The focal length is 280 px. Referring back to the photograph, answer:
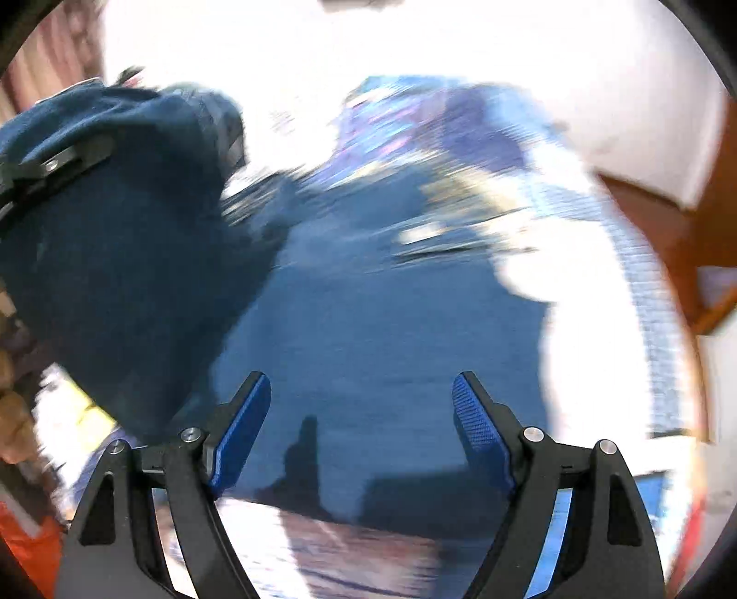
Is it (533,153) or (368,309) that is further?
(533,153)

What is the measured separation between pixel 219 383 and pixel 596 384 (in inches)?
11.89

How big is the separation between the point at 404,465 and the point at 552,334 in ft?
0.522

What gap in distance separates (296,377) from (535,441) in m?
0.165

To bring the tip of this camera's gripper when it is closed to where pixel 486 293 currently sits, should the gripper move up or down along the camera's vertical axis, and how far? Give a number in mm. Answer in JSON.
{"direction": "up", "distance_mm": 45}

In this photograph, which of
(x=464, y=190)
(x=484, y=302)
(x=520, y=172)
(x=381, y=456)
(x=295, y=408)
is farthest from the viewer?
(x=520, y=172)

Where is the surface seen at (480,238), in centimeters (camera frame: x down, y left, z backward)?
(-6.4, -11.9, -25.3)

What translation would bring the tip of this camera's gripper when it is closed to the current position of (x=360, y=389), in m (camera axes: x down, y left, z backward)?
(0.021, -0.001, -0.055)

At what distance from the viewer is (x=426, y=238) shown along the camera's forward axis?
0.252 m

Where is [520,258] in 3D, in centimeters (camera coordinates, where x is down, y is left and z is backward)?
(-4.7, -16.4, -25.2)

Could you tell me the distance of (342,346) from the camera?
0.206m

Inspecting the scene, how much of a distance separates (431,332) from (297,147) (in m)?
0.477

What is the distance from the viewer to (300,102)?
492mm

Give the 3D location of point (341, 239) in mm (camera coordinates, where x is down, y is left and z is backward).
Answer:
(-62, 17, -266)

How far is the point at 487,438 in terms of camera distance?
2.93 inches

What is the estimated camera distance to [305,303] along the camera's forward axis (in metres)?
0.234

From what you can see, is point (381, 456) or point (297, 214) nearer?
point (381, 456)

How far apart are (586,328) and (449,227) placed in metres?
0.160

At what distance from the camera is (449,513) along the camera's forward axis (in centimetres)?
13.0

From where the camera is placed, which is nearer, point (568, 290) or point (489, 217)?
point (568, 290)

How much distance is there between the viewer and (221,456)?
6.3 cm

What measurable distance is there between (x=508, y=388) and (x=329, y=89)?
26.24 inches

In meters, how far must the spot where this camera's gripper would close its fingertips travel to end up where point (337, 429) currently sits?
0.061

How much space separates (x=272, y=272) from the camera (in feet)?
0.851

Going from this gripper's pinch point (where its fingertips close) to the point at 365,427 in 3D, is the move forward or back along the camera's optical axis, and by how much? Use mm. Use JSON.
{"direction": "forward", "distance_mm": 40}

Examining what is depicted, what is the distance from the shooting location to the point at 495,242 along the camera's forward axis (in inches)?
10.33

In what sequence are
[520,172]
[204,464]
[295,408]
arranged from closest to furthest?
[204,464], [295,408], [520,172]
